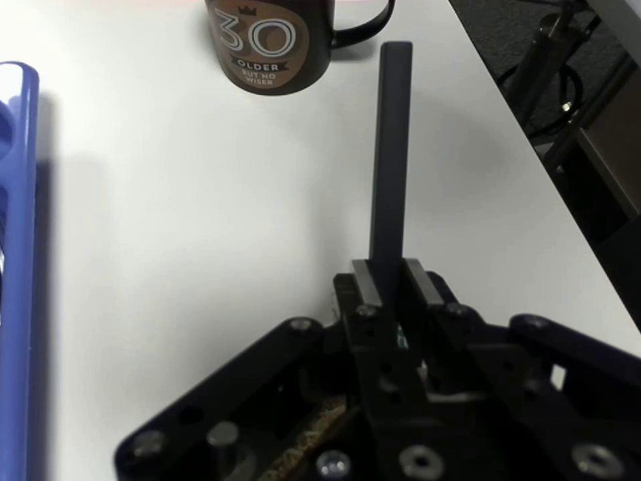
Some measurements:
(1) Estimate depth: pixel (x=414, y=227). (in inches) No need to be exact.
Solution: Approximately 11 in.
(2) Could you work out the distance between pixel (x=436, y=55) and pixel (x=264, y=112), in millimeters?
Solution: I get 141 mm.
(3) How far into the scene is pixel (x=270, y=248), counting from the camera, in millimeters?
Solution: The camera is 283 mm from pixel (x=270, y=248).
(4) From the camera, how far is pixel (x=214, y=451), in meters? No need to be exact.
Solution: Its depth is about 0.08 m.
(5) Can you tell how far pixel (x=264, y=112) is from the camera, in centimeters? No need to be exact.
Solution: It's about 33 cm away.
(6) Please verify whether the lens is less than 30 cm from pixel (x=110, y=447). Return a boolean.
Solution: True
